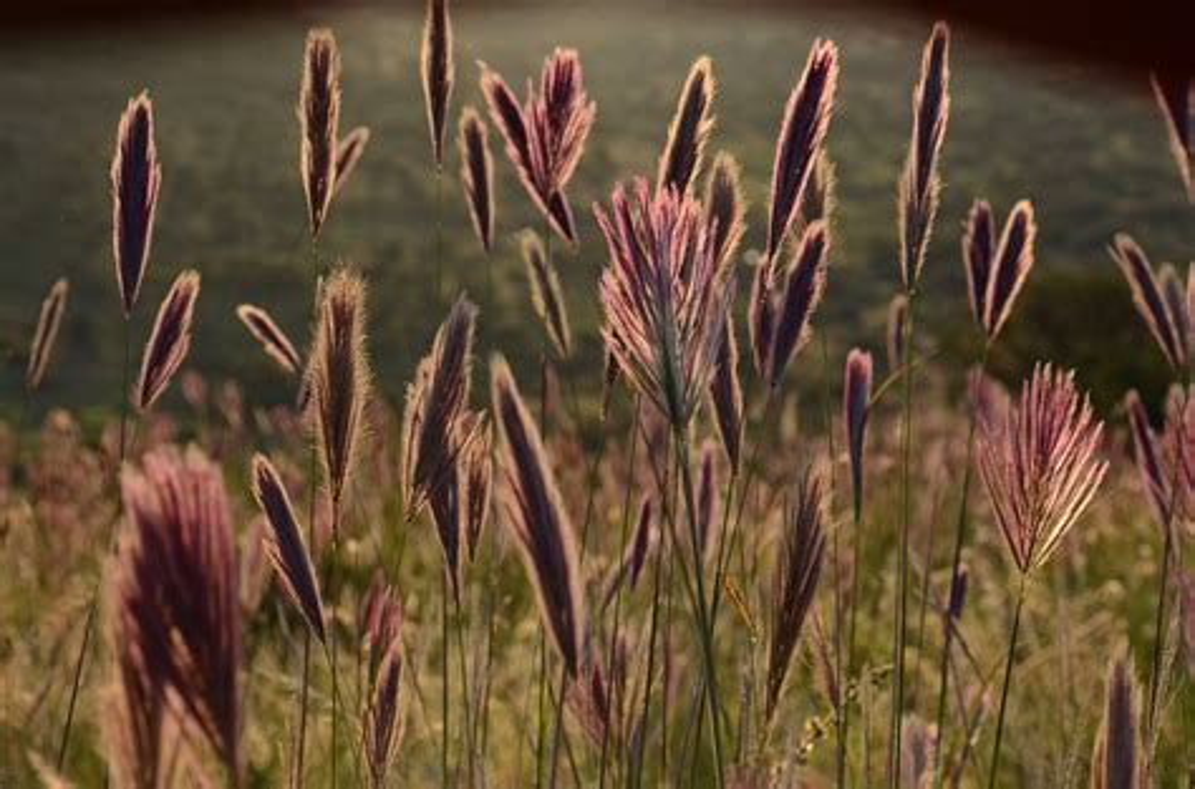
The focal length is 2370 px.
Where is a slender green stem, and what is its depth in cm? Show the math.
Position in the image: (903, 578)
Endpoints: (893, 785), (908, 291)
Apparent size = sqrt((908 - 893)^2 + (785 - 291)^2) = 494 px
Real size ≈ 19.0 cm
Distance from the camera = focal length * real size / apparent size = 2370 * 19.0 / 494 = 91.2 cm
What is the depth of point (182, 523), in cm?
48.1
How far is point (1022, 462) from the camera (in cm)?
69.8
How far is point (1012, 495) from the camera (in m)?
0.71
